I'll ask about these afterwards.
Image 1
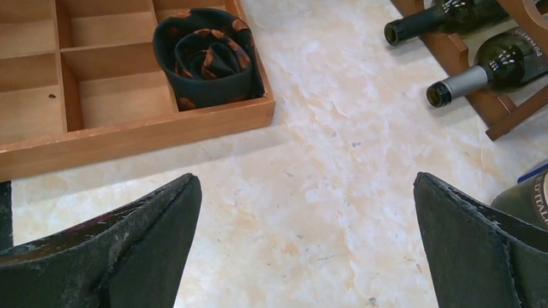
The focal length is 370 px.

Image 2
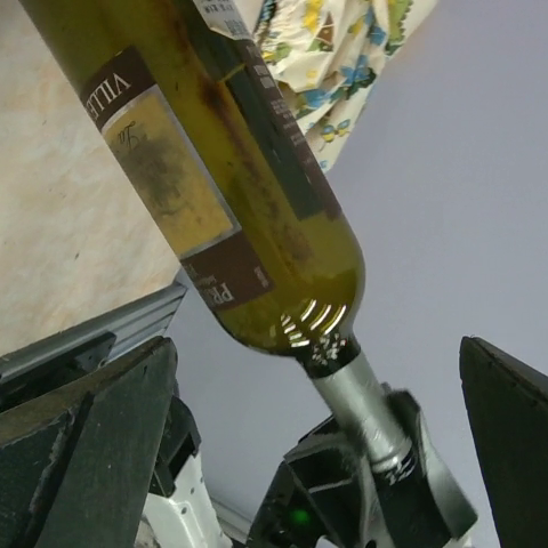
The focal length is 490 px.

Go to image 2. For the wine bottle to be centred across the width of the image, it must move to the right.
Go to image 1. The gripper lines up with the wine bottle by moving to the right.
